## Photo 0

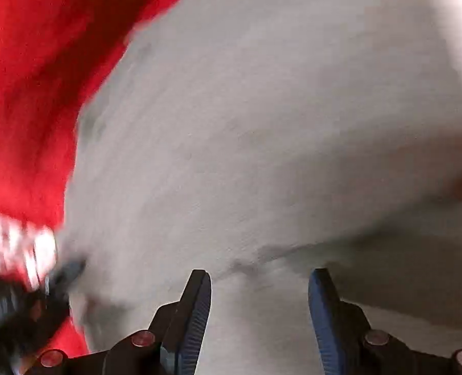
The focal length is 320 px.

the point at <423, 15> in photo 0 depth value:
100 mm.
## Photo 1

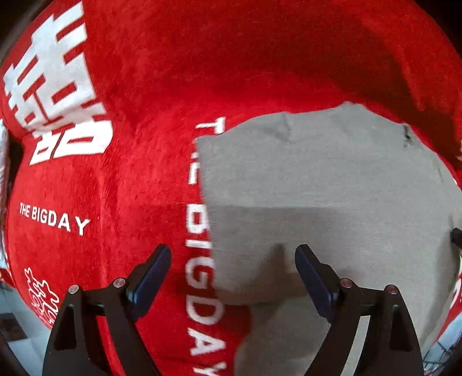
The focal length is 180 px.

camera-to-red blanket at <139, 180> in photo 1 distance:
193 mm.
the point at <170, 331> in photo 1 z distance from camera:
130 mm.
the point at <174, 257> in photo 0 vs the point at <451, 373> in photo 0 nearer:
The point at <451, 373> in photo 0.
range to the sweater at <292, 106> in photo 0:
149 mm.
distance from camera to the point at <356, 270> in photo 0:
130 mm.
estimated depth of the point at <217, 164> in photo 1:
161 mm.
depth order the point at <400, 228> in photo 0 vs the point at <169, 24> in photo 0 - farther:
The point at <169, 24> in photo 0.
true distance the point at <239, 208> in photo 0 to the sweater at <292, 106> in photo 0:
62 mm.
